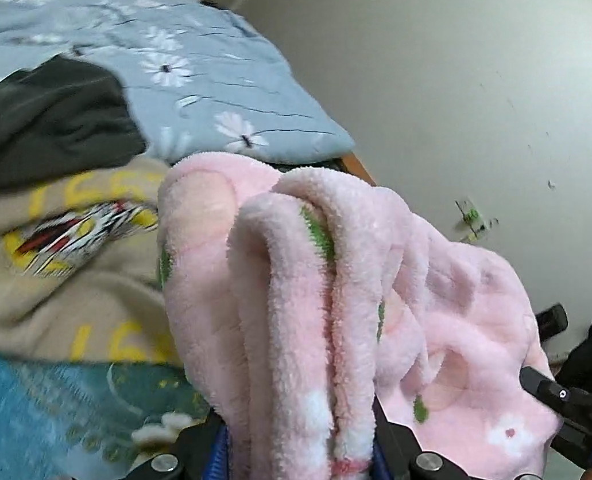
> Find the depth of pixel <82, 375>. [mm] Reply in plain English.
Seen from the camera, pixel <82, 375> lies at a depth of 349mm.
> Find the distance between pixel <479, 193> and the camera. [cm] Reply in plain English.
Measured from the camera, pixel <479, 193> is 159.5cm away.
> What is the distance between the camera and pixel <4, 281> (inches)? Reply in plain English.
The distance between the lens and pixel <4, 281> is 12.3in.
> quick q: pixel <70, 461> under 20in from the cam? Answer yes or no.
yes
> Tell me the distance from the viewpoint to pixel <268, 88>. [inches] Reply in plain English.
The camera sees pixel <268, 88> at a depth of 36.5in.
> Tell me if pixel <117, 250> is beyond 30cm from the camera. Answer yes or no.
yes
